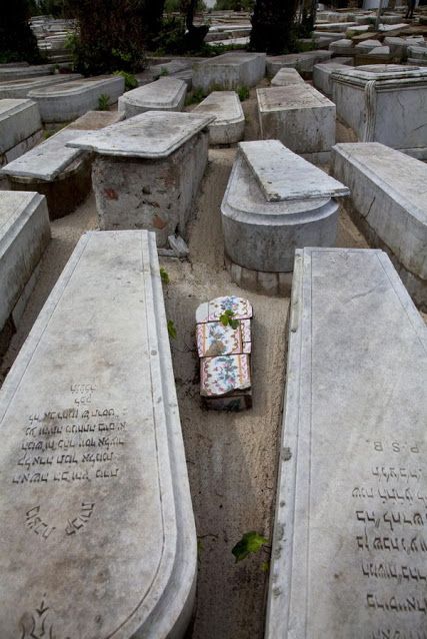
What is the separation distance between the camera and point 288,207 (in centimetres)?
367

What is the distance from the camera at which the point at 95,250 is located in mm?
3352

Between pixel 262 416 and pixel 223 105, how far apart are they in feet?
17.5

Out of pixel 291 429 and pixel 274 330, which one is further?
pixel 274 330

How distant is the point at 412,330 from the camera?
99.0 inches

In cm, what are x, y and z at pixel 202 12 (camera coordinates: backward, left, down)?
(-2312, 53, -1484)

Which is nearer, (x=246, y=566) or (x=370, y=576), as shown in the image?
(x=370, y=576)

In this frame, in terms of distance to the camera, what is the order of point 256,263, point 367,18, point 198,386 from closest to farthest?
point 198,386 → point 256,263 → point 367,18

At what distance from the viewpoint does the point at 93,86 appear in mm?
7414

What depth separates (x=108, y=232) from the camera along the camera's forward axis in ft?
11.8

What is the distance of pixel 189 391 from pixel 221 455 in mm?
495

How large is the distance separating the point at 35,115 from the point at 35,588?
6.79 metres

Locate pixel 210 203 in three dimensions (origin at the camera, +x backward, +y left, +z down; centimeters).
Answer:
(-505, 3, -123)

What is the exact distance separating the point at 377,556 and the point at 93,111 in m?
6.72

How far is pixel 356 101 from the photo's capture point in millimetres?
6188

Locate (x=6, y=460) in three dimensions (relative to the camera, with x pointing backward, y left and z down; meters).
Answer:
(-1.85, 0.80, 0.55)

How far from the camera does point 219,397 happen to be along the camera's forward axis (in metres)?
2.79

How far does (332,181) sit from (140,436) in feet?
8.95

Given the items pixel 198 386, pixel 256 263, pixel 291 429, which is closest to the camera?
pixel 291 429

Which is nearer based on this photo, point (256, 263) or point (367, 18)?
point (256, 263)

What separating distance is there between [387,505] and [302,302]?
1315mm

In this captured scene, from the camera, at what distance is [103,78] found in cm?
834

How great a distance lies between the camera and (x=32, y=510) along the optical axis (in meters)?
1.68
